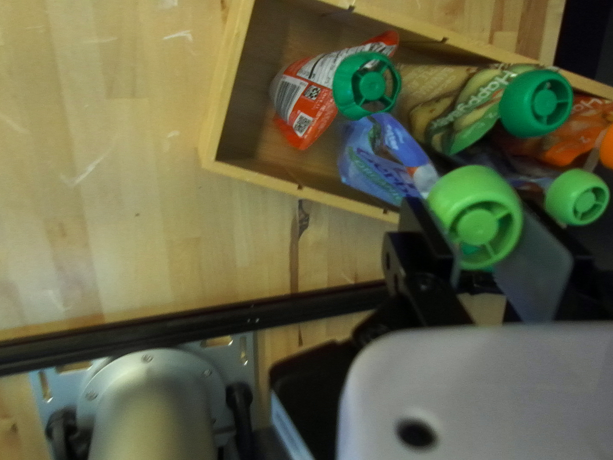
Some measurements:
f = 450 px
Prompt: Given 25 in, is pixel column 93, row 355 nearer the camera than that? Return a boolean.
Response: True

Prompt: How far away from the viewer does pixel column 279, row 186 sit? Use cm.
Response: 30.2 cm

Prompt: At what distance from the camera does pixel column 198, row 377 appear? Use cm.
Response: 39.9 cm

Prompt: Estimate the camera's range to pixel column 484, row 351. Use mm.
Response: 88 mm

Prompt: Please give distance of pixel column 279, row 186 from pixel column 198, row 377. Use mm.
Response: 204 mm

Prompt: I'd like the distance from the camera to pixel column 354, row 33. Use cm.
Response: 33.6 cm

